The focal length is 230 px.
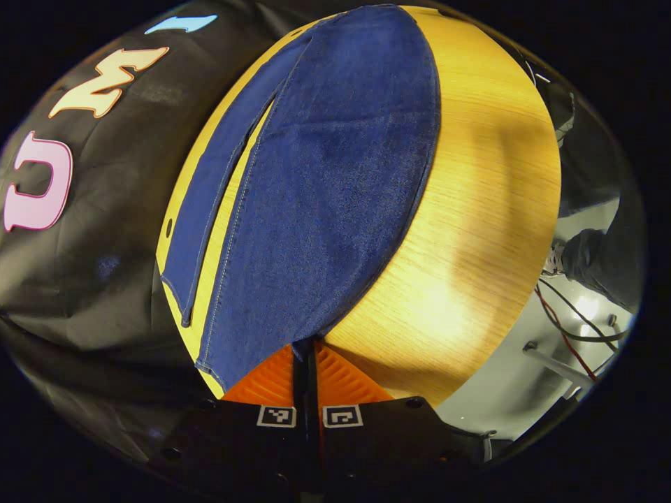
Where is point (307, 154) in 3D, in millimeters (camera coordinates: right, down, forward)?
(-19, -85, 157)

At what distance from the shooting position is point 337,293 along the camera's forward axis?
12.6 centimetres

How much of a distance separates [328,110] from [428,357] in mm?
210

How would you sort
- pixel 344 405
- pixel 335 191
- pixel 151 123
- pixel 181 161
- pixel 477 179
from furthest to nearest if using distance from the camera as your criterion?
pixel 181 161 > pixel 151 123 > pixel 335 191 > pixel 477 179 > pixel 344 405

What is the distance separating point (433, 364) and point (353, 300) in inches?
2.39

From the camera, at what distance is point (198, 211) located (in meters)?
0.294

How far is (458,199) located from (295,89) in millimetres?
224

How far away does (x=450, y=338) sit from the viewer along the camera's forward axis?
0.294 ft

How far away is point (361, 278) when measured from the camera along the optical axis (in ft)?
0.392

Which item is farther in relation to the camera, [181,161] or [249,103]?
[181,161]

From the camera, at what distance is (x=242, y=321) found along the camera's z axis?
0.178 meters

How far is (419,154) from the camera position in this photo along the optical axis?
107 millimetres

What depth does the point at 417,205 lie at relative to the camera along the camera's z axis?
0.357 feet

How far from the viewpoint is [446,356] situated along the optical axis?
88 millimetres

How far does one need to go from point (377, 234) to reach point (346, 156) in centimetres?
6.5

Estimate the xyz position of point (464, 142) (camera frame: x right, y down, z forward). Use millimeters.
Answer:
(72, -67, 94)

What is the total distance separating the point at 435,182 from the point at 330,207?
66 millimetres

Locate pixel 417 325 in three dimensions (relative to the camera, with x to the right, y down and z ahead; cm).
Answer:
(4.2, 4.1, 10.1)

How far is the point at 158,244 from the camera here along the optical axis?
0.545 meters

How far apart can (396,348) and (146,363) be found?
2.702ft

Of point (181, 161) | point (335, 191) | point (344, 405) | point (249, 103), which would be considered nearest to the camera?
point (344, 405)

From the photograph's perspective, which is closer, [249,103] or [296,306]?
[296,306]

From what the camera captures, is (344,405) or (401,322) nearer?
(344,405)
